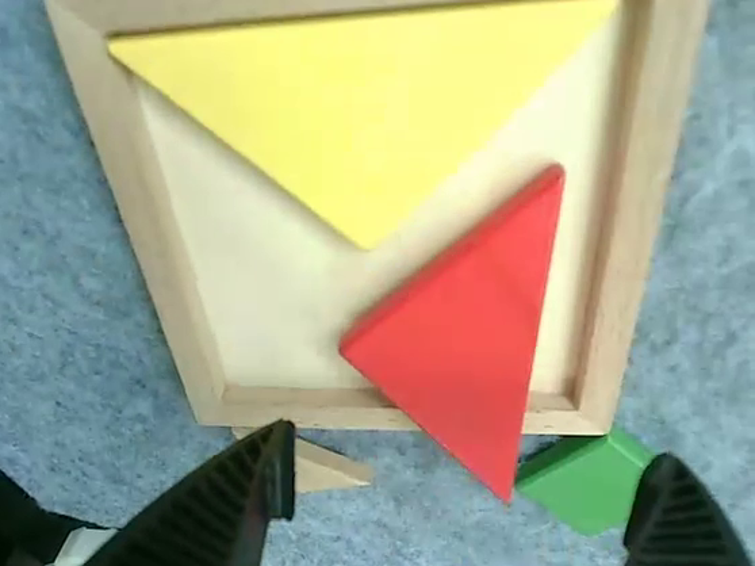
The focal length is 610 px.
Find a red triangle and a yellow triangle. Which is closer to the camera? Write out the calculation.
Red triangle: pixel (471, 340), depth ≈ 15.3 cm
Yellow triangle: pixel (364, 109), depth ≈ 12.2 cm
Comparison: 12.2 < 15.3
Answer: yellow triangle
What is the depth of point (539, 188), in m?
0.129
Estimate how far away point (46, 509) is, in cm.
24.5
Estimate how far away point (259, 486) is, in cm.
10.5
